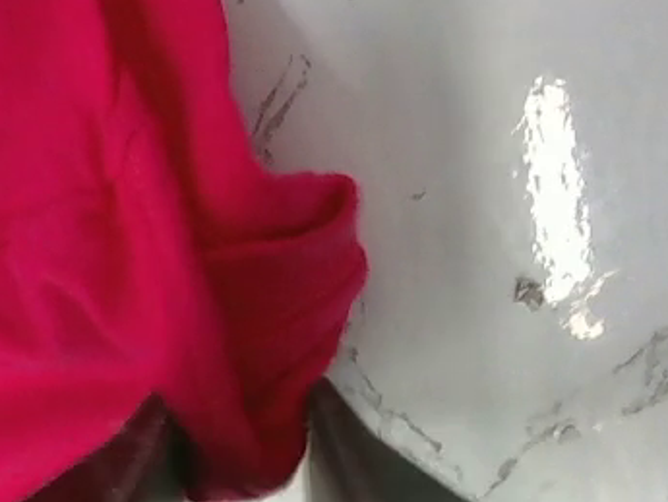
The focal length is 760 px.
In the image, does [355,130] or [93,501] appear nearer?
[93,501]

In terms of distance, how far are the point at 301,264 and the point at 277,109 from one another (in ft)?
0.091

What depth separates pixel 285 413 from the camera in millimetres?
139

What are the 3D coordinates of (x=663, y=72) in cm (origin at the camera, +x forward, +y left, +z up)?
(12.7, -5.2, 2.8)

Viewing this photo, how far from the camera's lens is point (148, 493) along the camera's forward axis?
0.087 metres

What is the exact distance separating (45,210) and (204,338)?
0.129ft

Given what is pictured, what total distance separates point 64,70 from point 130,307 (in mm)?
44

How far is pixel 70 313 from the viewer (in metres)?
0.139

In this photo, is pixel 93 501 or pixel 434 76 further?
pixel 434 76

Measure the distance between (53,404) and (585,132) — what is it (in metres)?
0.113

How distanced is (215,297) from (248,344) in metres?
0.010

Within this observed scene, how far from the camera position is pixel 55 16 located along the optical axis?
0.416 feet

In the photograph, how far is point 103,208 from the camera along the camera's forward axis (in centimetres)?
13.6

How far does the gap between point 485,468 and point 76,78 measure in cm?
10.8

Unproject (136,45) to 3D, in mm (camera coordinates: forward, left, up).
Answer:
(128, 34, 35)

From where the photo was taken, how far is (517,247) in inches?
5.45

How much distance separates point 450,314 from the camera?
144 mm

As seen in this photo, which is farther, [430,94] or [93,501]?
[430,94]

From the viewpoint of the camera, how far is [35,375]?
14.6 cm

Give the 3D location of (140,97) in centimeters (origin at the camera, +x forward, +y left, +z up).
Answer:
(12.9, 3.3, 2.6)

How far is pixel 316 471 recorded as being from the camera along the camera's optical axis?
0.369ft
